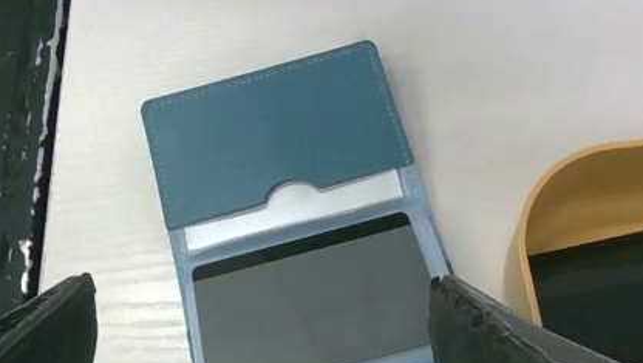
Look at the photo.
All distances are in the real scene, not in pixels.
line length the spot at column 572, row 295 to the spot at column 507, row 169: 2.4in.
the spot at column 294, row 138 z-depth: 10.8in.
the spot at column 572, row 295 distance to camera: 9.2in.
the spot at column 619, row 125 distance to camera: 11.0in.
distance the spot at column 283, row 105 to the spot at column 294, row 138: 0.6in.
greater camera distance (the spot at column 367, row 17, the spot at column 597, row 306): The spot at column 367, row 17.
